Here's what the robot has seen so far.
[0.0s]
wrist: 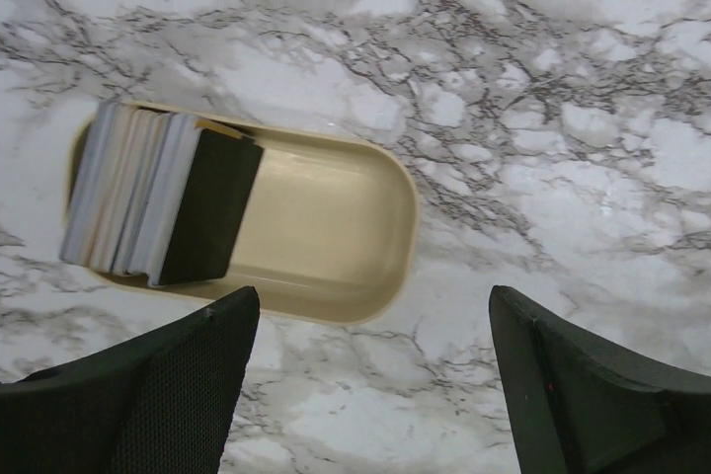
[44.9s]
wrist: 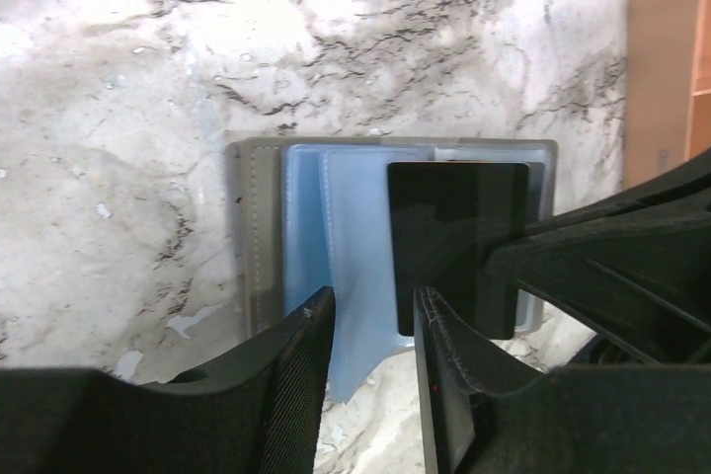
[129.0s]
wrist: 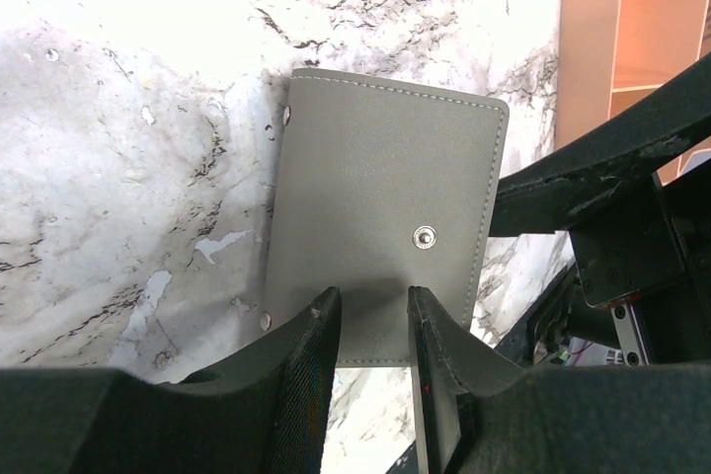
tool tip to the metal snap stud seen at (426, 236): 3 cm
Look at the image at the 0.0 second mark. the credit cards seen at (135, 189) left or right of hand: left
